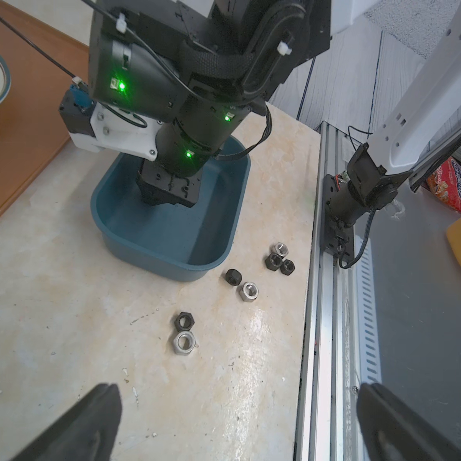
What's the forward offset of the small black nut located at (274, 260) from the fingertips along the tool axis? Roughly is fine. 11 in
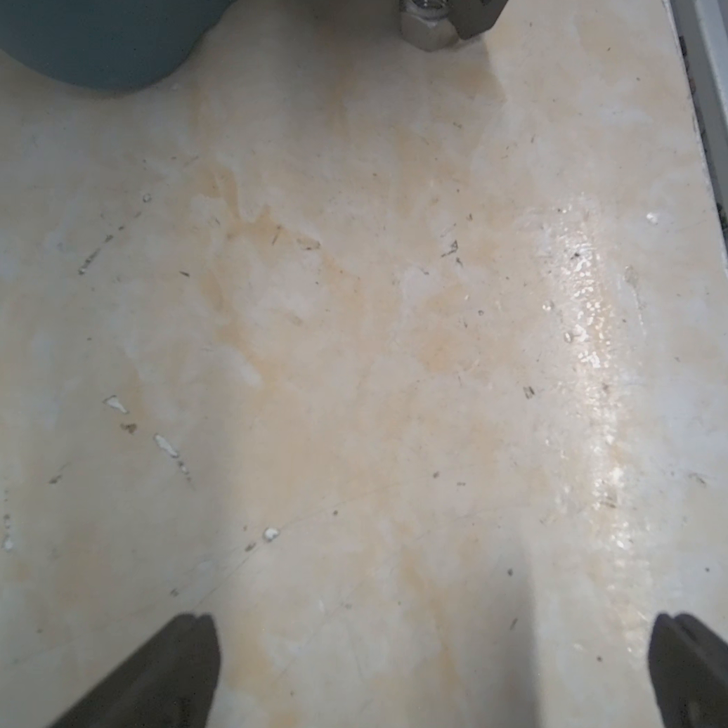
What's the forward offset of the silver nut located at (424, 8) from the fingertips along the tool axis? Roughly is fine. 6 in
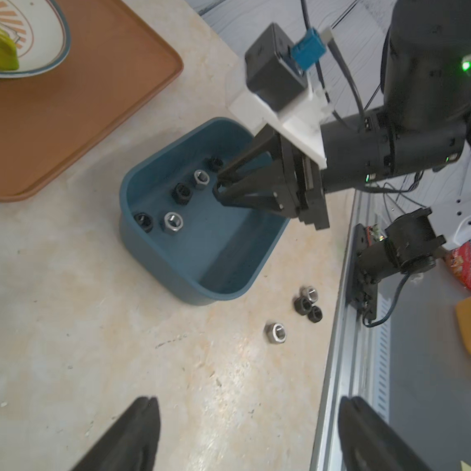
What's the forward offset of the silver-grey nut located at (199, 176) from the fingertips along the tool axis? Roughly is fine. 13 in
